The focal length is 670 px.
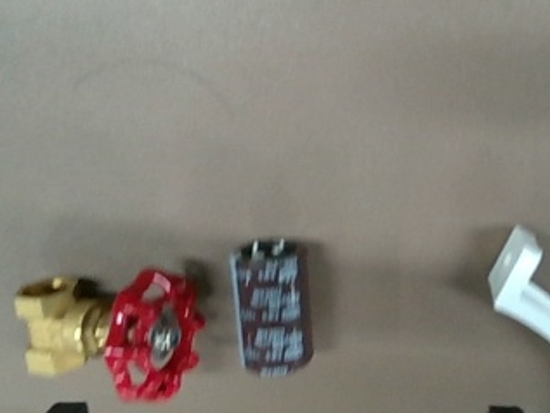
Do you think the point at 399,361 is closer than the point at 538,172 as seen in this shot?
No

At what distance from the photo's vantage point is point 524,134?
0.808 ft

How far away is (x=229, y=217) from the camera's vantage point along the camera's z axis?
0.907 ft

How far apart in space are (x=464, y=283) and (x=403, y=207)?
1.57 inches

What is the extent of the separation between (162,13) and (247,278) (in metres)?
0.106

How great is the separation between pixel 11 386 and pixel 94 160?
11.6 cm

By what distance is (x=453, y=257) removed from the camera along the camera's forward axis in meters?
0.264

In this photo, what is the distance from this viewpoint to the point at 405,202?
262 mm

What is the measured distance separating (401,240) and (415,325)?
0.037 m

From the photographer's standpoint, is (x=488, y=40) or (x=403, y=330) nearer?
(x=488, y=40)

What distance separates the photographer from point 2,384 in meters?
0.318

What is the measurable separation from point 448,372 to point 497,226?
2.60 inches

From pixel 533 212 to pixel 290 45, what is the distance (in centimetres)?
11.3

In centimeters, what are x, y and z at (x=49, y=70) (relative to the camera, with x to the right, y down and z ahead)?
(-8.9, -5.4, 27.4)

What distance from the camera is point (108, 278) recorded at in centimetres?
29.4

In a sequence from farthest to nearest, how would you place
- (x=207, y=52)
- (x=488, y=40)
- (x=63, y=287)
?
(x=63, y=287), (x=207, y=52), (x=488, y=40)

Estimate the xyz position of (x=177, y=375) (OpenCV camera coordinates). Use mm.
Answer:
(-37, 66, 268)

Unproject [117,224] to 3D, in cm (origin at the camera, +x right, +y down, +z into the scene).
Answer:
(-6.5, 0.7, 28.6)

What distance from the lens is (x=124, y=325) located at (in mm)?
248

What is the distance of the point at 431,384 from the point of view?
0.918ft

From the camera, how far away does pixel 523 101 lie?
243 mm

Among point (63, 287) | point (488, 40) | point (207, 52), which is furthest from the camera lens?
point (63, 287)

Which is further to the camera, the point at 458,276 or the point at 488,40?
the point at 458,276
